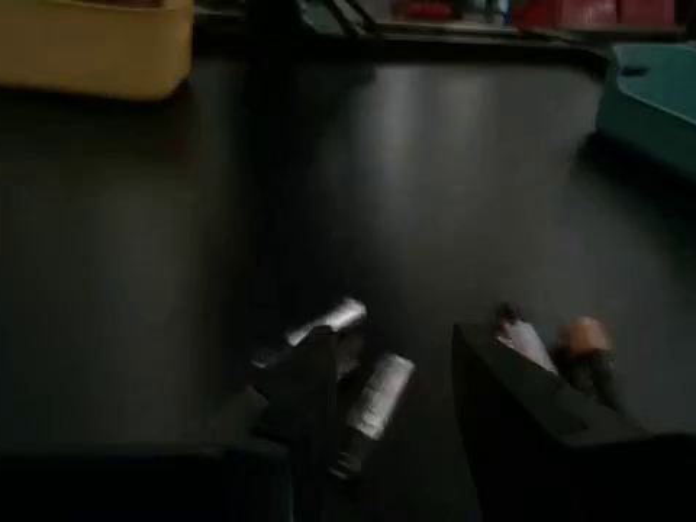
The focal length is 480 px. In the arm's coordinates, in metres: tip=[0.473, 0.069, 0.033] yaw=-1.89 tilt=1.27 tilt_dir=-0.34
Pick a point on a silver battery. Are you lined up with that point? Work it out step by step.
Silver battery: pixel (373, 398)
Where the gripper would land, going straight down: (365, 449)
Gap right in the image ≈ 0.003 m
Gap up in the image ≈ 0.017 m
Image right, in the arm's axes = (cos(yaw), sin(yaw)) = (cos(-1.89), sin(-1.89)) = (-0.314, -0.949)
Image up, in the arm's axes = (-sin(yaw), cos(yaw)) = (0.949, -0.314)
Move = gap right × image right + gap up × image up = 0.003 × (-0.314, -0.949) + 0.017 × (0.949, -0.314) = (0.015, -0.008) m
Goal = tip + move = (0.473, 0.069) + (0.015, -0.008) = (0.488, 0.061) m
Length of the move = √(0.015² + (-0.008)²) = 0.017 m
Lined up (within 0.02 m)? 0.017 < 0.02, so yes
